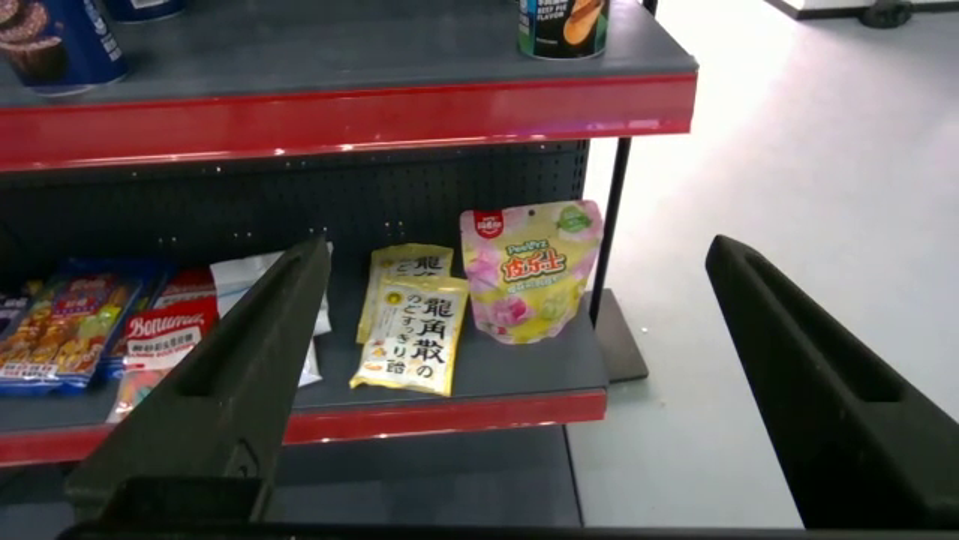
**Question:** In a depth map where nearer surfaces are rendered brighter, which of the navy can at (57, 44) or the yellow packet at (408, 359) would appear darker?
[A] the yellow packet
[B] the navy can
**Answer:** [A]

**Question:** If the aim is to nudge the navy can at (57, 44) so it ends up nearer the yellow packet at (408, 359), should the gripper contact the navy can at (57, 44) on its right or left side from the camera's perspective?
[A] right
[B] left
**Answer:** [B]

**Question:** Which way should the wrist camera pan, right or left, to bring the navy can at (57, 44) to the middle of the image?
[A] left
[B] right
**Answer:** [A]

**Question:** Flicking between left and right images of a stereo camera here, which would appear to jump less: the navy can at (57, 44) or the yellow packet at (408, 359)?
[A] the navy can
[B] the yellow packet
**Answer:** [B]

